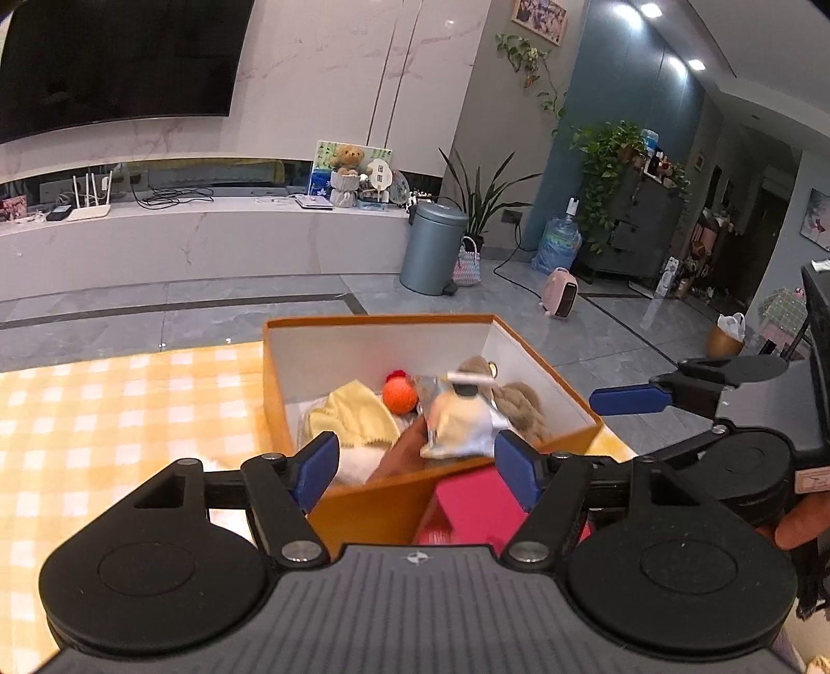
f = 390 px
[INFO] width across the bin: 24 centimeters
[INFO] the orange box at (275, 384) distance from viewpoint: 29 centimeters
[INFO] shallower of the brown plush toy and the orange crochet ball: the brown plush toy
[INFO] d(the pink box at (478, 503), the foil snack bag at (462, 420)): 7 centimeters
[INFO] the orange crochet ball at (400, 397)–the orange box at (275, 384) distance: 17 centimeters
